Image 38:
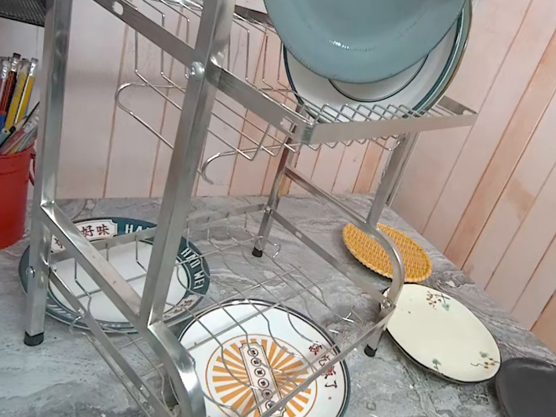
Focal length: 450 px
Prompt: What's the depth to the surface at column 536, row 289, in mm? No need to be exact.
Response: 812

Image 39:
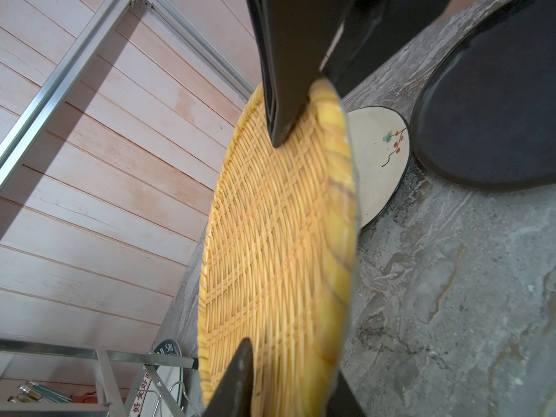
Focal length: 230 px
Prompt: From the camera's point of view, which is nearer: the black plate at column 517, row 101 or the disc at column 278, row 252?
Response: disc

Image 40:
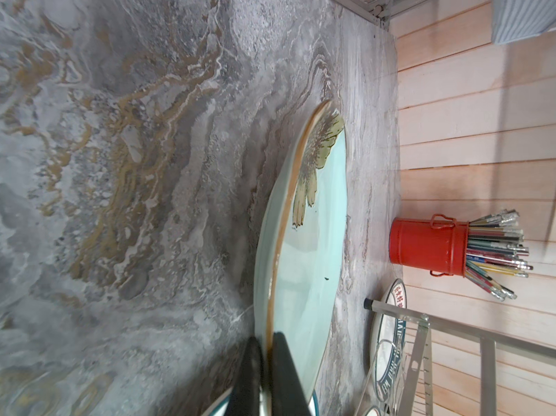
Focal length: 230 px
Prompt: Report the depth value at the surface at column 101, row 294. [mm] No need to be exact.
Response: 103

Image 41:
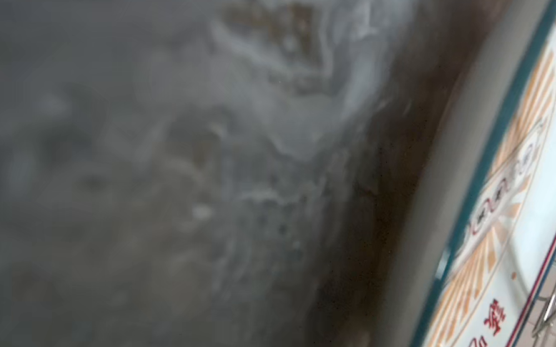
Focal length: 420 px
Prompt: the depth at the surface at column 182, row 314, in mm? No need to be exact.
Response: 45

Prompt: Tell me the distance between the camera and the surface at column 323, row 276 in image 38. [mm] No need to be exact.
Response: 724

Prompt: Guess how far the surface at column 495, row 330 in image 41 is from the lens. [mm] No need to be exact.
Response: 160

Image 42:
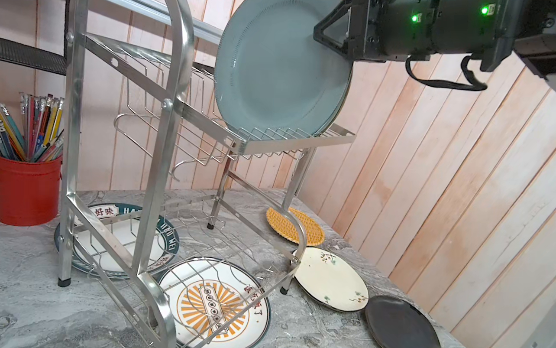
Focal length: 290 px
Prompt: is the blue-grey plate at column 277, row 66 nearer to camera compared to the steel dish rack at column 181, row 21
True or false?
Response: False.

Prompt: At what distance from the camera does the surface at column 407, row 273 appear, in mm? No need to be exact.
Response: 835

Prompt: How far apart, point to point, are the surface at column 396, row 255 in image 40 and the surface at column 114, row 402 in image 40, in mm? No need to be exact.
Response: 473

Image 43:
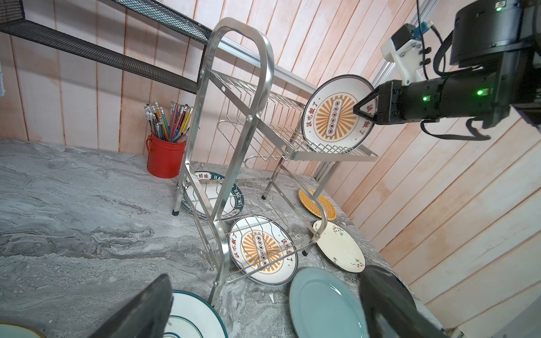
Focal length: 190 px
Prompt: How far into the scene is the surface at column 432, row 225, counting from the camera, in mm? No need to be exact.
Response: 684

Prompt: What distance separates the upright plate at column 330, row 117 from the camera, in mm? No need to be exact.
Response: 472

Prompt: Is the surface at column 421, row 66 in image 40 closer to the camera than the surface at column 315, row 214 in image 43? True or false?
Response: True.

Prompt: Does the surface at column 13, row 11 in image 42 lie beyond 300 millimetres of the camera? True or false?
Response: True.

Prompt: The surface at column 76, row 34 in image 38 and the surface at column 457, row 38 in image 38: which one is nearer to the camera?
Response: surface at column 457, row 38 in image 38

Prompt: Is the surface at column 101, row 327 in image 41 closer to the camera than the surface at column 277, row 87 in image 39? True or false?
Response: True.

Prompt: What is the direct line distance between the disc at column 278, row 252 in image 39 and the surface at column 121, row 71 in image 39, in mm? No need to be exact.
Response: 638

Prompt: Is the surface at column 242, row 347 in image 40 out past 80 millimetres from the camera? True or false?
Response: True.

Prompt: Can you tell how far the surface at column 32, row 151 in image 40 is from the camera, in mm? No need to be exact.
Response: 85

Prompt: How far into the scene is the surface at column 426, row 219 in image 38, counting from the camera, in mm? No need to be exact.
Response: 1025

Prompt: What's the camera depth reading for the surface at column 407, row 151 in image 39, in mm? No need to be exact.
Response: 246

